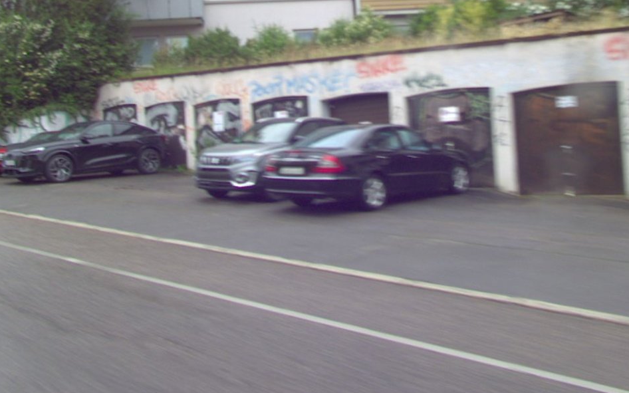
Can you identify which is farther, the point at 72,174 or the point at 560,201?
the point at 72,174

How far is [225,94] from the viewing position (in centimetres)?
1910

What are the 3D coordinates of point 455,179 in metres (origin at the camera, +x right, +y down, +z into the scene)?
(2.76, -0.32, 13.06)

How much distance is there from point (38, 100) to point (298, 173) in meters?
15.2

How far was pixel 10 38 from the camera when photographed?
23736 mm

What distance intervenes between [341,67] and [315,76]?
2.74 feet

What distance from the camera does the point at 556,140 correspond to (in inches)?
515

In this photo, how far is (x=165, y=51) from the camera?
94.1ft

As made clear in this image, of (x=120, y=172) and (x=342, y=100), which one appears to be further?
(x=120, y=172)

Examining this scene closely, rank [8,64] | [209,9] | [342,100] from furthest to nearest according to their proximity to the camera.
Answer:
1. [209,9]
2. [8,64]
3. [342,100]

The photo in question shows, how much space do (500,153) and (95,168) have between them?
427 inches

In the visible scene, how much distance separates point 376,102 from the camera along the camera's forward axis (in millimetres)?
16137

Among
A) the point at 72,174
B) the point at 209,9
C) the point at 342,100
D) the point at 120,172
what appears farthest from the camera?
the point at 209,9

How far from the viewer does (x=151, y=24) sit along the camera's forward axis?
27.4m

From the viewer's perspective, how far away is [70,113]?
22.9 meters

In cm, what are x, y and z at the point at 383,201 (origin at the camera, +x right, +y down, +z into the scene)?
(116, 6, 1126)

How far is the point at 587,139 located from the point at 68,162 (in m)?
12.7

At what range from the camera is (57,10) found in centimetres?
2238

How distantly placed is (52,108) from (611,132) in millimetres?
18030

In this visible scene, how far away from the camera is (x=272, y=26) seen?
2897 cm

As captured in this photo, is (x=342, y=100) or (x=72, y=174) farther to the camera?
(x=72, y=174)

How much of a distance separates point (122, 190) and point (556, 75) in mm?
10382

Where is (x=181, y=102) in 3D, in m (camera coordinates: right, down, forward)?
(-4.17, -2.85, 20.49)
